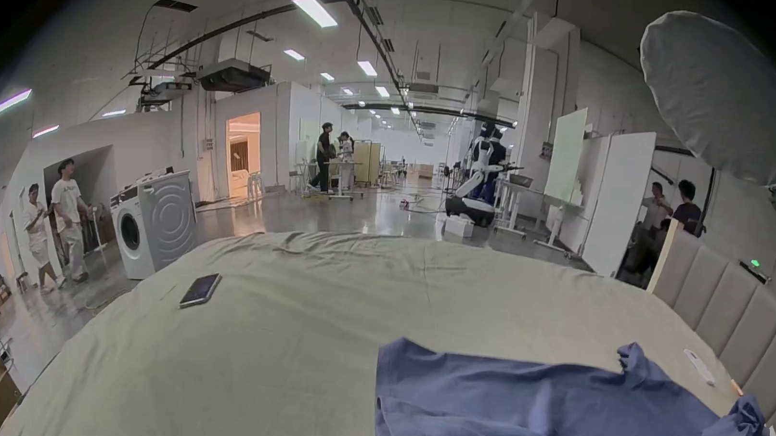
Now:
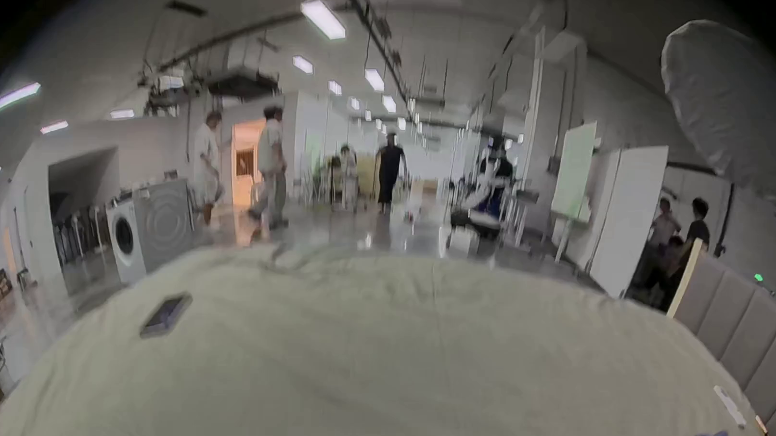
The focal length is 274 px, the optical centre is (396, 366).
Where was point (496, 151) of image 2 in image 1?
[489, 138]
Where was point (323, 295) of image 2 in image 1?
[334, 271]
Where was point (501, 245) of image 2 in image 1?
[495, 231]
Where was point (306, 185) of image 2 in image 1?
[302, 175]
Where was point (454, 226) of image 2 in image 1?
[449, 213]
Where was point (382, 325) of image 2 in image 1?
[384, 291]
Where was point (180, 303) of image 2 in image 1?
[213, 279]
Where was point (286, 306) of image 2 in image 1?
[305, 279]
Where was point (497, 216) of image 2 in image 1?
[491, 202]
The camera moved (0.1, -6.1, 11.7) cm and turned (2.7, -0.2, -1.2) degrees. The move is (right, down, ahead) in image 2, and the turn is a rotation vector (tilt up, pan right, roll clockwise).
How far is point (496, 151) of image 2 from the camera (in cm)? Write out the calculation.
Match in image 1: (489, 138)
Lens distortion: too large to triangulate
Estimated depth ≈ 270.5 cm
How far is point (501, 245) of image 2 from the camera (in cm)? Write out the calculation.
Match in image 1: (495, 231)
Lens distortion: too large to triangulate
Estimated depth ≈ 335.2 cm
